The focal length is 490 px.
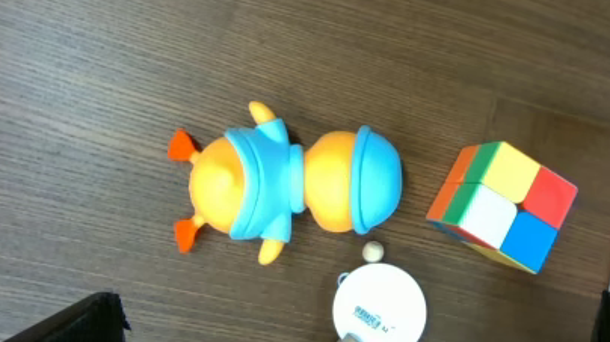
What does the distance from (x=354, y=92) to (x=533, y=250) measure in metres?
0.129

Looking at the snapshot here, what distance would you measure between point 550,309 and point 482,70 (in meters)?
0.152

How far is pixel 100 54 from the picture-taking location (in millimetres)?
270

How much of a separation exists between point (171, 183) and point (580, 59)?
0.853ft

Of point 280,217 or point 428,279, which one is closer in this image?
point 280,217

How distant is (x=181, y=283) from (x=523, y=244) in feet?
0.581

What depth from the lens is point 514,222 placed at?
23.4 centimetres

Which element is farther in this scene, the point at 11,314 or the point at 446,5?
the point at 446,5

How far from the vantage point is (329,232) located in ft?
0.909

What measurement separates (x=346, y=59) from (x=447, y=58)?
62mm

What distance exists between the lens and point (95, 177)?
0.880ft

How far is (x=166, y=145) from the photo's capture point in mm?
271

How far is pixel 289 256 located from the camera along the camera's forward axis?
275 mm

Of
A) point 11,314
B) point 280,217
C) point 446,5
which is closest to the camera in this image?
point 280,217

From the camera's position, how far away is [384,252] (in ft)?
0.888

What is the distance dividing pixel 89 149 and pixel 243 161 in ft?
0.310

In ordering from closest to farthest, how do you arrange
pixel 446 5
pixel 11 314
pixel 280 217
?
1. pixel 280 217
2. pixel 11 314
3. pixel 446 5

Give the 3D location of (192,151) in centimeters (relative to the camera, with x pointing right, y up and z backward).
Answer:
(-5.8, 1.1, -26.5)

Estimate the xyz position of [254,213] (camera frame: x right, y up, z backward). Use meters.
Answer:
(-0.022, -0.019, -0.230)

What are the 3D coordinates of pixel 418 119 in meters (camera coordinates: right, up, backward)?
(0.068, 0.030, -0.283)

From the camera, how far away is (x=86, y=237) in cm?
26.7

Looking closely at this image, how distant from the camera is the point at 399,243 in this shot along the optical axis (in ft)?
0.919
